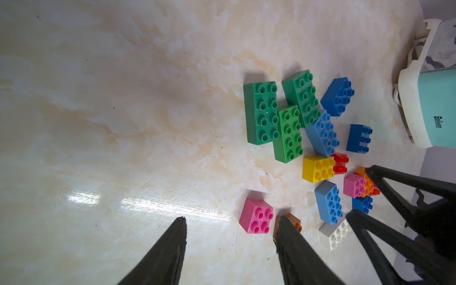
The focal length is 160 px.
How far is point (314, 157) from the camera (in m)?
0.243
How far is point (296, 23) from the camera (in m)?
0.202
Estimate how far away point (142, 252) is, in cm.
14.9
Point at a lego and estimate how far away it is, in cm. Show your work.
Location: (287, 145)
Edges: (285, 106), (289, 161)
Span in the image = √((289 - 285)² + (161 - 106)²) = 55 px
Actual span ≈ 6.2 cm
Depth = focal length × actual span / span in the image = 160 × 6.2 / 55 = 18.0 cm
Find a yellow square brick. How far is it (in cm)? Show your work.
Location: (317, 166)
Edges: (318, 181), (319, 156)
Span in the image = √((319 - 318)² + (181 - 156)²) = 25 px
Actual span ≈ 3.5 cm
Depth = focal length × actual span / span in the image = 160 × 3.5 / 25 = 22.4 cm
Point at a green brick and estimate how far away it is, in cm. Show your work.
Location: (262, 118)
Edges: (245, 114), (276, 112)
Span in the image = √((276 - 245)² + (114 - 112)²) = 31 px
Actual span ≈ 3.5 cm
Depth = focal length × actual span / span in the image = 160 × 3.5 / 31 = 18.1 cm
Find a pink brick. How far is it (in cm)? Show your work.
Location: (257, 215)
Edges: (241, 213), (270, 221)
Span in the image = √((270 - 241)² + (221 - 213)²) = 30 px
Actual span ≈ 3.6 cm
Depth = focal length × actual span / span in the image = 160 × 3.6 / 30 = 19.2 cm
